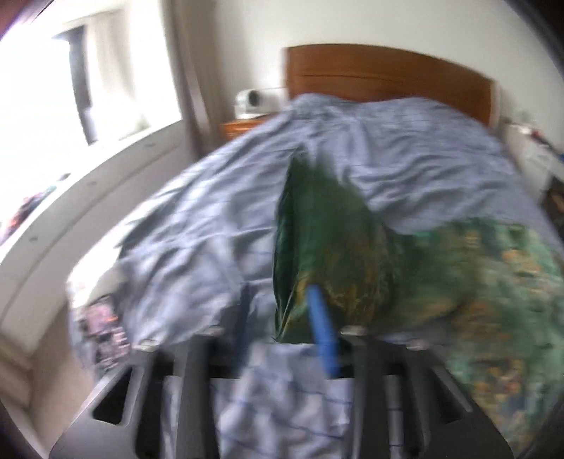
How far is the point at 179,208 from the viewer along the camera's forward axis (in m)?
0.545

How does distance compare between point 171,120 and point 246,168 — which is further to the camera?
point 171,120

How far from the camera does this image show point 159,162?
159.0cm

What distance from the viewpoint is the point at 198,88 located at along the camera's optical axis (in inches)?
60.49

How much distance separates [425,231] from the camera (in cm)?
38.9

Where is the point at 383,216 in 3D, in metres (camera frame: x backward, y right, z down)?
(-0.429, 0.221, -0.037)

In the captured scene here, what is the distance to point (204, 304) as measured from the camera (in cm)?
31.7

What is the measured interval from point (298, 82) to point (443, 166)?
1.362 meters

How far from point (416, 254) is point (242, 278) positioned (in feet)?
1.025

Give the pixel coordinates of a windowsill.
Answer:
[88, 184]

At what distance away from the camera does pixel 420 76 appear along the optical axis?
1.033 meters

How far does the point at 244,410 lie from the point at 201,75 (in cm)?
224.0

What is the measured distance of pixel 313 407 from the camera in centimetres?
19.8

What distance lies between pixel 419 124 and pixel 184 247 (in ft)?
4.423

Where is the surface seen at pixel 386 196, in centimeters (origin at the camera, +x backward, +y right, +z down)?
(-48.9, 26.4, -9.2)

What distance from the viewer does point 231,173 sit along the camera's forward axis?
0.629 metres

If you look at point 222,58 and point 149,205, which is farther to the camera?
point 222,58
